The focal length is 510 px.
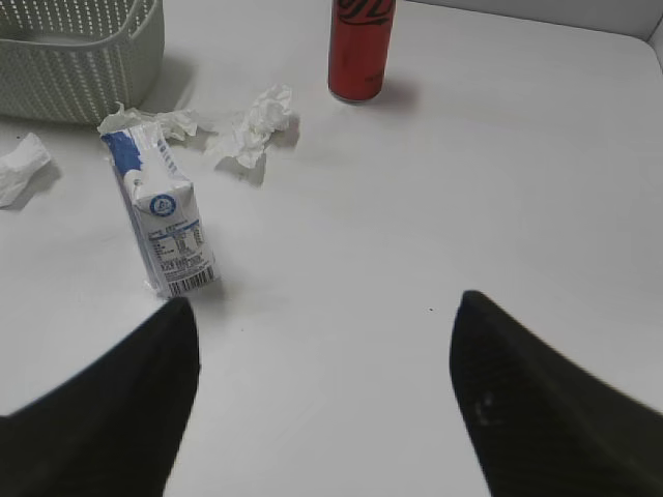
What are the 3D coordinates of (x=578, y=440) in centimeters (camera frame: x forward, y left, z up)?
(6.8, -3.2, -2.8)

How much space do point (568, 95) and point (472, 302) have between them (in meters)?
0.502

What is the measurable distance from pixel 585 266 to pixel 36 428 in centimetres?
40.7

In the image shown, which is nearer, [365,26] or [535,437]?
[535,437]

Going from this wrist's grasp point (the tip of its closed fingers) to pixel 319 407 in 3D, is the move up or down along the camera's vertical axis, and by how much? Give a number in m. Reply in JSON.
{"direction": "down", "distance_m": 0.086}

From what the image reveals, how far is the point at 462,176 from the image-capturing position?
45.4 cm

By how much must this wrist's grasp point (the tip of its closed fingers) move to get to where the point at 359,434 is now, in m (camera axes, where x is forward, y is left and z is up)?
(0.191, -0.017, -0.100)

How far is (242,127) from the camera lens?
0.457 m

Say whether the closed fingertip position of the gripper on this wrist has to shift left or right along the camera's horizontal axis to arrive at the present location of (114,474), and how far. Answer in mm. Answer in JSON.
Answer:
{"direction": "left", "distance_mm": 31}

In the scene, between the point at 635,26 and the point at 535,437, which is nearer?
the point at 535,437

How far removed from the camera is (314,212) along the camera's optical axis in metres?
0.419

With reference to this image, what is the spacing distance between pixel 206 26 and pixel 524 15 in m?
0.384

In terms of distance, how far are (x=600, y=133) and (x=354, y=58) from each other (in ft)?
0.827

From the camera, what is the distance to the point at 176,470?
29.4 cm

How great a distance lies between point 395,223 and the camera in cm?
41.7

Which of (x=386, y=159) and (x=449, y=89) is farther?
(x=449, y=89)

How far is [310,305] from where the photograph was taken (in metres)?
0.365

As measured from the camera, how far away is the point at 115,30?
54.3 centimetres

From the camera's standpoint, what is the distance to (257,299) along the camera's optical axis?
0.366 m

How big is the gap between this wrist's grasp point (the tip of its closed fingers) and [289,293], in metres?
0.252

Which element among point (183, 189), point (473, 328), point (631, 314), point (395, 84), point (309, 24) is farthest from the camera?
point (309, 24)

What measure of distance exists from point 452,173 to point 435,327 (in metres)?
0.158

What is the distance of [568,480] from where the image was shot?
0.232 ft

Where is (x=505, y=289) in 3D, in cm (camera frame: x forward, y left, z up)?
(38.3, -12.8, -4.5)

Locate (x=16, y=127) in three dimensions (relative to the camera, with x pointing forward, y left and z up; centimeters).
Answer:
(46.4, 28.8, 9.2)

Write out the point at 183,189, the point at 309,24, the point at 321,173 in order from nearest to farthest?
the point at 183,189
the point at 321,173
the point at 309,24

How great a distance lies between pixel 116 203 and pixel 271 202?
0.125m
